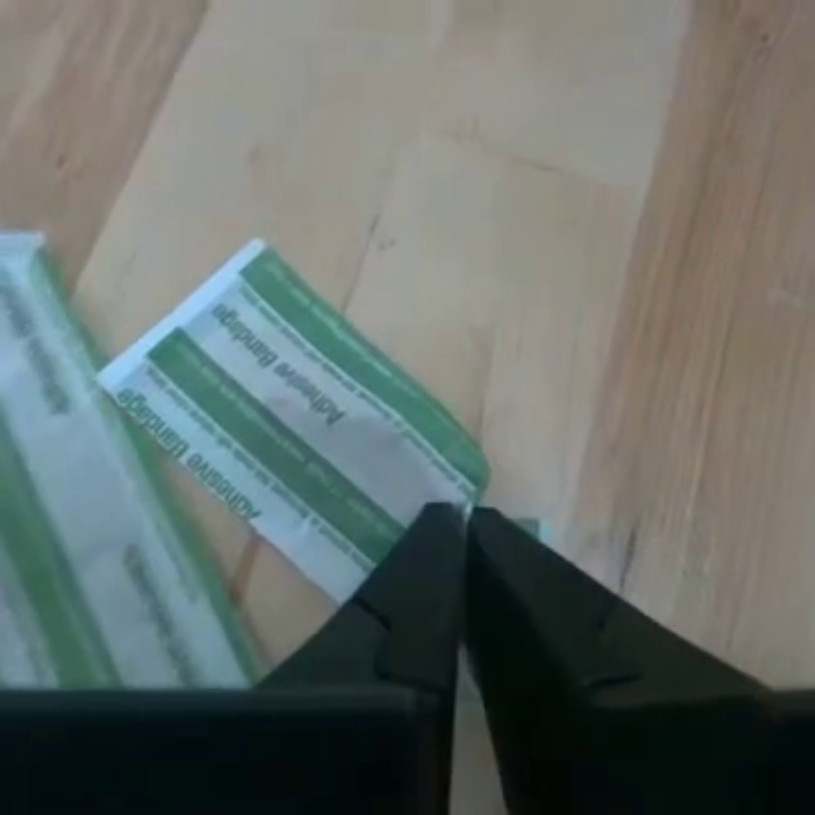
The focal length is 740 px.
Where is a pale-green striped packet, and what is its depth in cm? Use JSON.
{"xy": [26, 533], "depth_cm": 10.6}
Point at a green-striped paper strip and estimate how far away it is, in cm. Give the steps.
Pixel: (252, 383)
Endpoints: (227, 501), (370, 347)
Size in the image = √((370 − 227)² + (501 − 347)²) = 210 px
Real size ≈ 3.3 cm
Distance from the camera = focal length × real size / size in the image = 740 × 3.3 / 210 = 11.6 cm
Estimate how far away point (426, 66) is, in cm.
13.1
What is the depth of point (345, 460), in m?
0.114
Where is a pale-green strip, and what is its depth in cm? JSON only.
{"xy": [268, 440], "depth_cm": 11.4}
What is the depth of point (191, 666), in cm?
10.3
